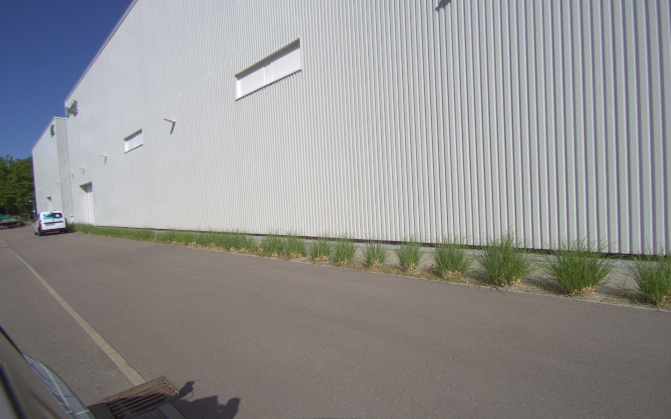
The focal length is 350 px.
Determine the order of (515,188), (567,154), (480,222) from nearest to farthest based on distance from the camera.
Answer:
(567,154) < (515,188) < (480,222)

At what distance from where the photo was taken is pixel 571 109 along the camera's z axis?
20.8 ft

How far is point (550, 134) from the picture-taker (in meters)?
6.56

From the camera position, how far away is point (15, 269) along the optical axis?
1064cm

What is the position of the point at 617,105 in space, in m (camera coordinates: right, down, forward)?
(4.85, -1.69, 5.88)

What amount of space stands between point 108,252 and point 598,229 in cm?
1504

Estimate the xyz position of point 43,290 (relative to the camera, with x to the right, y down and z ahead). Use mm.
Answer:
(-6004, 1673, 7295)

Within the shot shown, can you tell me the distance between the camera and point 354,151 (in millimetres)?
10045

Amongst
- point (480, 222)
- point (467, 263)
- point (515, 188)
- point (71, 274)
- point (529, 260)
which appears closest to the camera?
point (529, 260)

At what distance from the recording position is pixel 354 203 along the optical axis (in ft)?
33.3

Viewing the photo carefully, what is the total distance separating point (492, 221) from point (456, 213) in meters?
0.80

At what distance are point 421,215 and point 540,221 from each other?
8.48ft

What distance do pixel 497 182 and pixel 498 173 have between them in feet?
0.57

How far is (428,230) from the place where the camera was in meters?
8.52

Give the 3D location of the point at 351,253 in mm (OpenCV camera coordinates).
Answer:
(422, 902, 7134)

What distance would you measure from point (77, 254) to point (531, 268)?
15069 mm

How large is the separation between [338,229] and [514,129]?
17.9 feet

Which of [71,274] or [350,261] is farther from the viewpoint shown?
[71,274]

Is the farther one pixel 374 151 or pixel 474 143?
pixel 374 151

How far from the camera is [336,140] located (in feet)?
34.4

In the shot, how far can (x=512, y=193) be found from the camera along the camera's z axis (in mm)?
7104

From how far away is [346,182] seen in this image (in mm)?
10341
